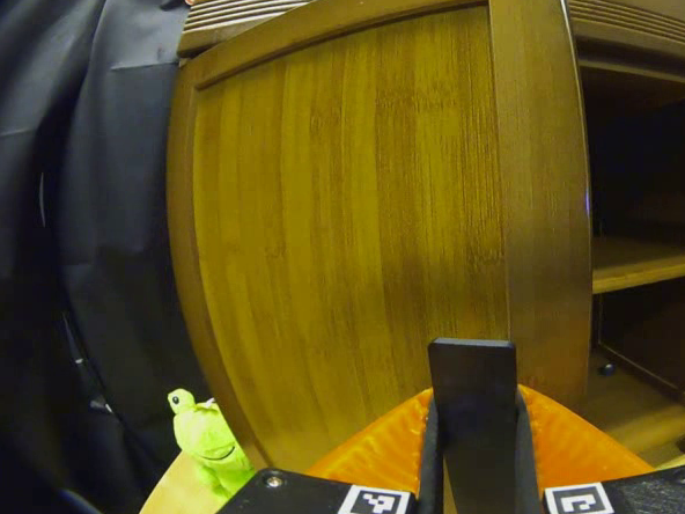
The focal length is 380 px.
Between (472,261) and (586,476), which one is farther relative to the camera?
(472,261)

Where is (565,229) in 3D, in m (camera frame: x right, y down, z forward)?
(0.085, -0.011, 0.123)

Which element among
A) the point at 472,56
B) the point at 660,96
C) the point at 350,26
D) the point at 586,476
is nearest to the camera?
the point at 586,476

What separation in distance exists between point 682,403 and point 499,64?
59.5cm

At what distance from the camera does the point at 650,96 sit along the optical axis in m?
0.274

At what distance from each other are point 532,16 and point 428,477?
0.644 ft

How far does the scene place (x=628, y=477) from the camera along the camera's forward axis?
0.050 meters

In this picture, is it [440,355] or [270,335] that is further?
[270,335]

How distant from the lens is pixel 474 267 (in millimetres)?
149

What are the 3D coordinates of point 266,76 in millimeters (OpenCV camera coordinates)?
(-52, -111, 188)

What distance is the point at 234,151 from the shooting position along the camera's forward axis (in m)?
0.206

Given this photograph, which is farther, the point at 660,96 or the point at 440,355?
the point at 660,96

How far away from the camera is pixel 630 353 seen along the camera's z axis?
19.57 inches

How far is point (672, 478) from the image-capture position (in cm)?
4.3

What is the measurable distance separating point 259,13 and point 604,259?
44.4 cm

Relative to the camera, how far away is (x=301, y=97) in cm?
17.8

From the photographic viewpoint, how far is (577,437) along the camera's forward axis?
79mm

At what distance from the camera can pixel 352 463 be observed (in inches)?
3.54

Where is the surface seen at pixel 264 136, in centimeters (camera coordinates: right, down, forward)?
(-4.7, -7.2, 19.2)

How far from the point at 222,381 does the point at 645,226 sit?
58.6cm

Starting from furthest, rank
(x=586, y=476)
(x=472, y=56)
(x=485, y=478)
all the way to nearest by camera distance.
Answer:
(x=472, y=56) > (x=485, y=478) > (x=586, y=476)

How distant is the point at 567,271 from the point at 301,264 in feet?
0.416

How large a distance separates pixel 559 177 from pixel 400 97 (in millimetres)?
83
